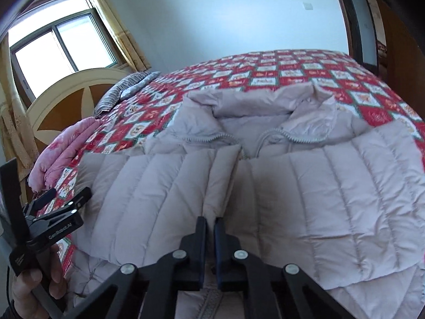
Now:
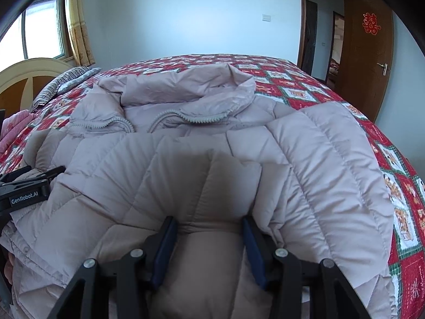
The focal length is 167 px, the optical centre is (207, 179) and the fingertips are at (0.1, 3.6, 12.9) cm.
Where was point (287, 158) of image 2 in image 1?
[369, 170]
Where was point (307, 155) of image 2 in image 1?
[381, 169]
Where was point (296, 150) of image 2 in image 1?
[374, 165]
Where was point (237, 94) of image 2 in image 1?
[326, 115]
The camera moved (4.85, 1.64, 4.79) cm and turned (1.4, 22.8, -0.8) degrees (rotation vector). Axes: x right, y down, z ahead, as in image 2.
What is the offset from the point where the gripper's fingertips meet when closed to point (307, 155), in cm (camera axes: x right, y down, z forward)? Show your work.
Same point in image 1: (381, 169)
Lens distortion: too large to triangulate
Depth ≈ 11.1 cm
Right of the camera ≈ 7.6 cm
Down from the camera ≈ -1.9 cm
Offset = (right, down, depth) - fingertips = (7.6, -1.9, 11.1) - (0.1, 3.6, 12.9) = (7.5, -5.5, -1.8) cm
Would the fingertips close on that exact spot? no
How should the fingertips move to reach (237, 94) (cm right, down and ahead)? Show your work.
Same point in image 1: (326, 115)
Lens distortion: too large to triangulate
Depth ≈ 17.8 cm
Right of the camera ≈ 3.5 cm
Down from the camera ≈ -10.1 cm
Offset = (right, down, depth) - fingertips = (3.5, -10.1, 17.8) - (0.1, 3.6, 12.9) = (3.4, -13.7, 4.9) cm
Would the fingertips close on that exact spot? no
